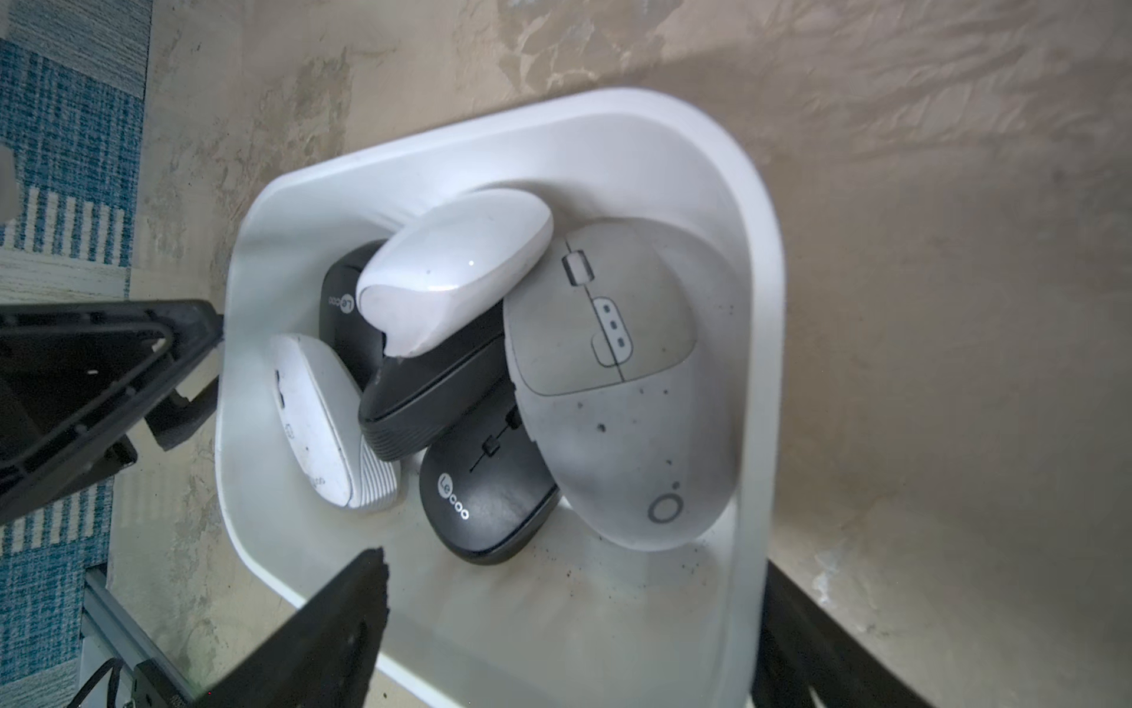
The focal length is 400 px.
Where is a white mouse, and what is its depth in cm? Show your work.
Location: (316, 392)
Endpoints: (279, 334), (373, 508)
Apparent size = √((373 − 279)² + (508 − 334)²) = 198 px
Actual size ≈ 8.8 cm
Distance from the camera = focal length × actual size ÷ apparent size = 400 × 8.8 ÷ 198 = 17.8 cm
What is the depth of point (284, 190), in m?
0.171
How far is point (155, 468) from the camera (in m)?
0.416
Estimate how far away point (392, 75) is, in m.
0.252
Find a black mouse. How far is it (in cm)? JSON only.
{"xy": [489, 490], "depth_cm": 15.0}
